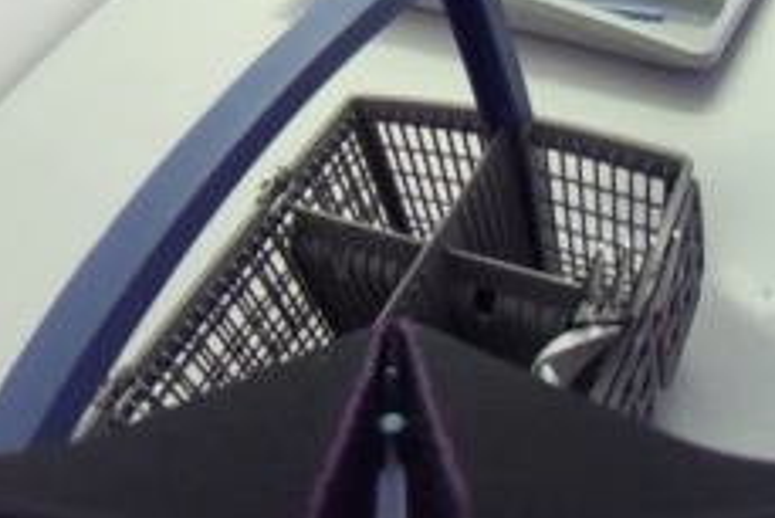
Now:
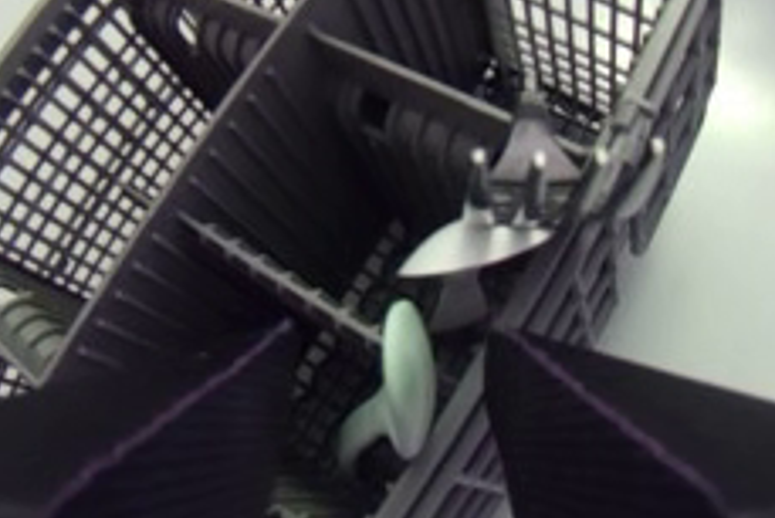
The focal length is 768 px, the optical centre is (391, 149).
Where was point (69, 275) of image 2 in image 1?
hidden
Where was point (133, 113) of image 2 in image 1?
[284, 325]
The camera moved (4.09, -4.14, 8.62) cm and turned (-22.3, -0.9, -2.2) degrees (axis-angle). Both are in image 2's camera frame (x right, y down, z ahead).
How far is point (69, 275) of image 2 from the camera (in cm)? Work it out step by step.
Same point in image 1: hidden, so can't triangulate
Depth by eye ≈ 23.6 cm
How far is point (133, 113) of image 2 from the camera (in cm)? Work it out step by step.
Same point in image 1: (284, 325)
Lens distortion: too large to triangulate
Depth by eye ≈ 23.4 cm
